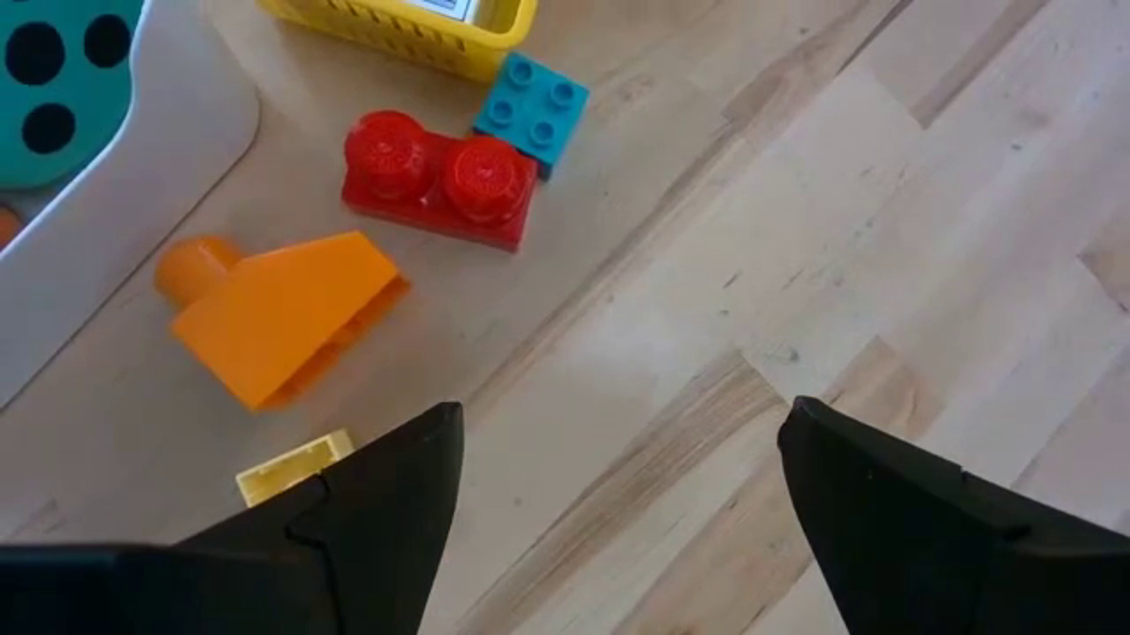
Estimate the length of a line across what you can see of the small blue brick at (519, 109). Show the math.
Actual size ≈ 3.1 cm
Endpoints: (490, 94), (570, 136)
Size in pixels = √((570 - 490)² + (136 - 94)²) = 90 px
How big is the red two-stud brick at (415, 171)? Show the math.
Actual size ≈ 5.9 cm
Endpoints: (344, 153), (528, 200)
Size in pixels = √((528 - 344)² + (200 - 153)²) = 190 px
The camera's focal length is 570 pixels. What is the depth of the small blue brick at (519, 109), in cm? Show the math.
Depth = focal length × actual size / size in pixels = 570 × 3.1 / 90 = 19.6 cm
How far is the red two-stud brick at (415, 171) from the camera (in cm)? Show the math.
Depth = focal length × actual size / size in pixels = 570 × 5.9 / 190 = 17.7 cm
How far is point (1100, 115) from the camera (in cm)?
25.4
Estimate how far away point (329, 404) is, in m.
0.208
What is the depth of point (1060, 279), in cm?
24.6
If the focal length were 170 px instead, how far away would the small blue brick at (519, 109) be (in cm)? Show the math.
Depth = focal length × actual size / size in pixels = 170 × 3.1 / 90 = 5.9 cm
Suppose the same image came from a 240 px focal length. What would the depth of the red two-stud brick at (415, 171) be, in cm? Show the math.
Depth = focal length × actual size / size in pixels = 240 × 5.9 / 190 = 7.5 cm
